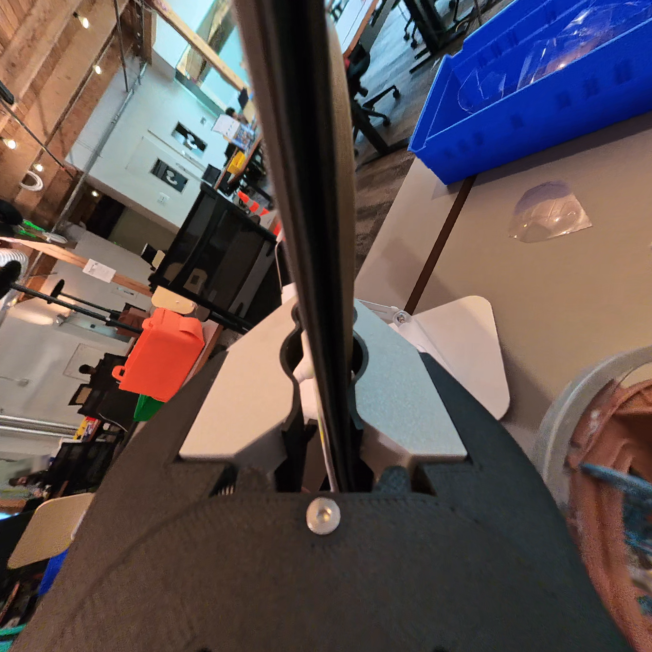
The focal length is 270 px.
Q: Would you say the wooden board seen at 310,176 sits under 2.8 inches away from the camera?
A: yes
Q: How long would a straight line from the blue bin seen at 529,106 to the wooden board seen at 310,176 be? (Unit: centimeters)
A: around 44.6 centimeters
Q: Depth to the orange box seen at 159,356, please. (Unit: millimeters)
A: around 1414 millimeters
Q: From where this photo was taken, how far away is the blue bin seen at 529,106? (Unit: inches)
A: around 12.9 inches
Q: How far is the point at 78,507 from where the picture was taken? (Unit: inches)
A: around 56.8 inches
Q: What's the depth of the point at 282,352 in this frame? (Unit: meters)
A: around 0.094 meters
